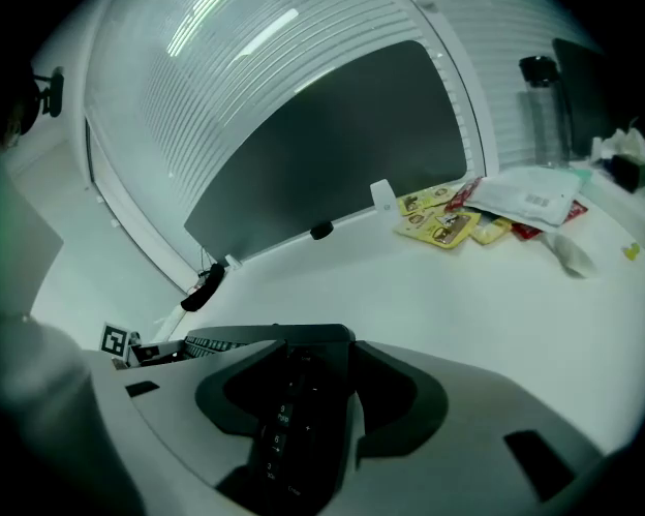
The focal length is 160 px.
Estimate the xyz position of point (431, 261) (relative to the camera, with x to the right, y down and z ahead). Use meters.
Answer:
(0.121, 0.003, 0.152)

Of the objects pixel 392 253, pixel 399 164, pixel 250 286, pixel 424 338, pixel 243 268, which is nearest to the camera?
pixel 424 338

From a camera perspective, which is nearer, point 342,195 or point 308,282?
point 308,282

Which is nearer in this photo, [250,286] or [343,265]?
[343,265]

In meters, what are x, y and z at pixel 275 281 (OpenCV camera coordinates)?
(-0.092, 0.046, 0.298)

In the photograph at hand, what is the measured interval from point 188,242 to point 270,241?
0.535 m

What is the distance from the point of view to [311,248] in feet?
1.027

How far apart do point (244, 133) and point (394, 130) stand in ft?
1.030

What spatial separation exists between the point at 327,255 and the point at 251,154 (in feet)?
0.811

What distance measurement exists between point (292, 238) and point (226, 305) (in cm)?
24.2

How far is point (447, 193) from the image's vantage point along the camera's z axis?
0.197 meters

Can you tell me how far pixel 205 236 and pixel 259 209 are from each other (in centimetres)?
30.0

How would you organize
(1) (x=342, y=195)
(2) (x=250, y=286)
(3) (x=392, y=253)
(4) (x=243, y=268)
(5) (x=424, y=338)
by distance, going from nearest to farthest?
(5) (x=424, y=338), (3) (x=392, y=253), (1) (x=342, y=195), (2) (x=250, y=286), (4) (x=243, y=268)

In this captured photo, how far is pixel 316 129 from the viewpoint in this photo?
21.3cm

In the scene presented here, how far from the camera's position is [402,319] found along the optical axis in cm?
13.0

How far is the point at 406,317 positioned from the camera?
129 mm

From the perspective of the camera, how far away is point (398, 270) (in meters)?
0.169

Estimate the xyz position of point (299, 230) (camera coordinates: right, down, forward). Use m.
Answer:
(-0.055, -0.066, 0.365)

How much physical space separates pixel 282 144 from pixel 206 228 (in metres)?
0.389

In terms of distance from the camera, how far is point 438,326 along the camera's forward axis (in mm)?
107

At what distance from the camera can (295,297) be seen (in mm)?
232

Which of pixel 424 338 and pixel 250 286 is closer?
pixel 424 338

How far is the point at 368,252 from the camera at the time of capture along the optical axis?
0.708 ft
